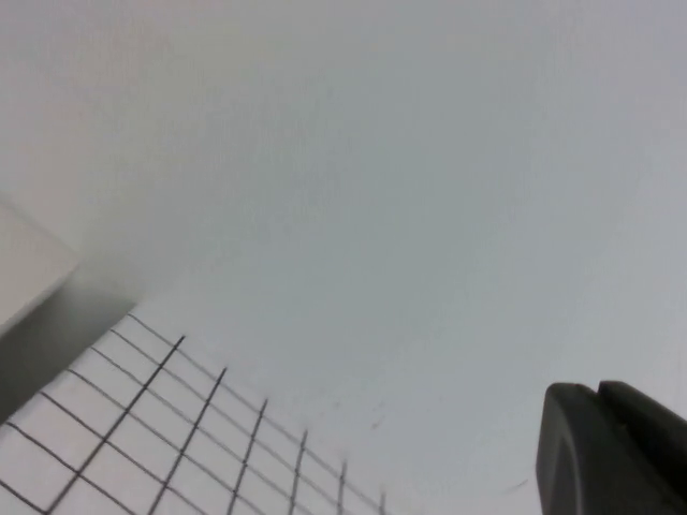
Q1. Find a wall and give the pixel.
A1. (375,161)

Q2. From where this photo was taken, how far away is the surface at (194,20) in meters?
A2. The surface at (194,20) sits 0.557 m from the camera.

